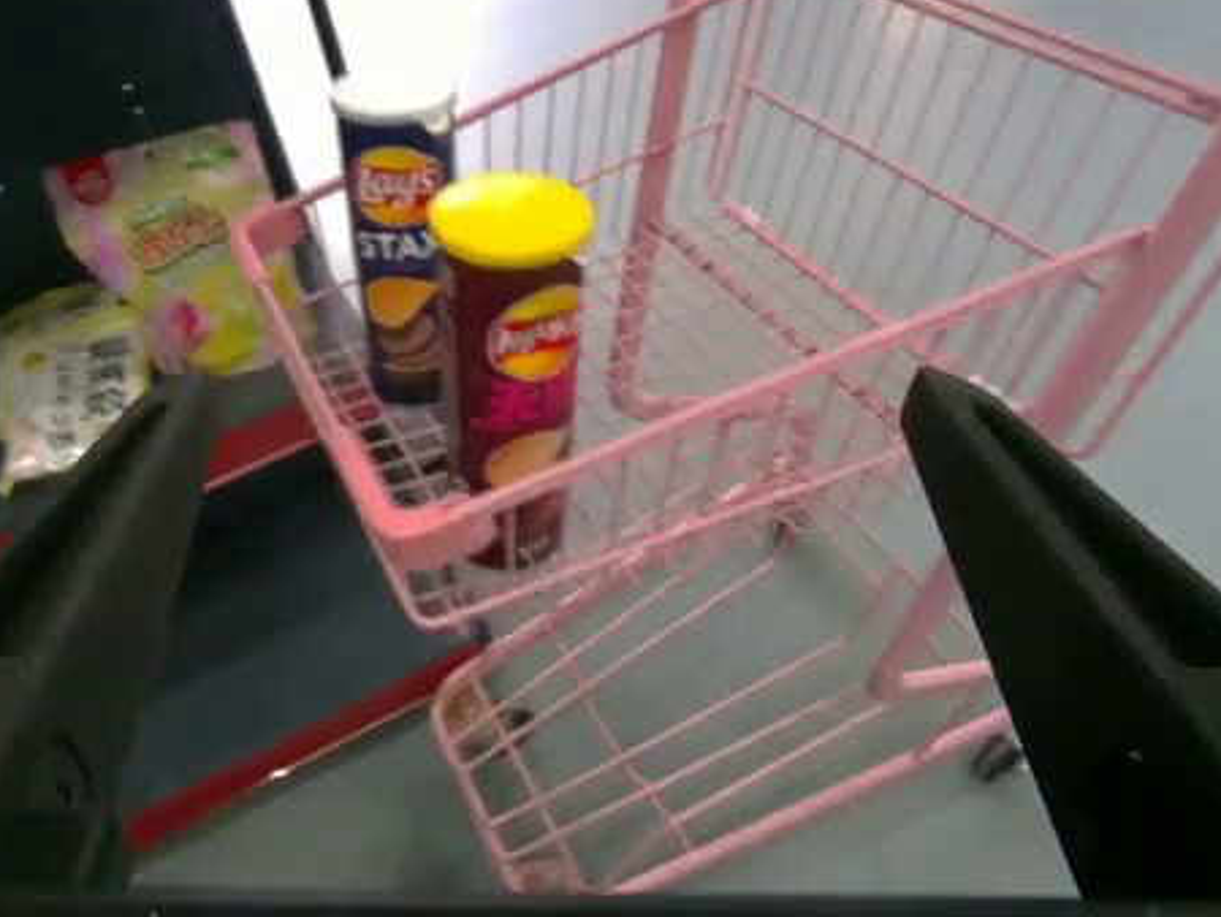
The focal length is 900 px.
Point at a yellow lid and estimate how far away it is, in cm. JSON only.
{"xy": [511, 221], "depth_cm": 36.6}
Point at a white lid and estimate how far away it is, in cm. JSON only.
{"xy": [373, 99], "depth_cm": 47.8}
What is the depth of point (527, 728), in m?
1.030
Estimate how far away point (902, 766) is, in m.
0.874
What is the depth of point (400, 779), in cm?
104.6
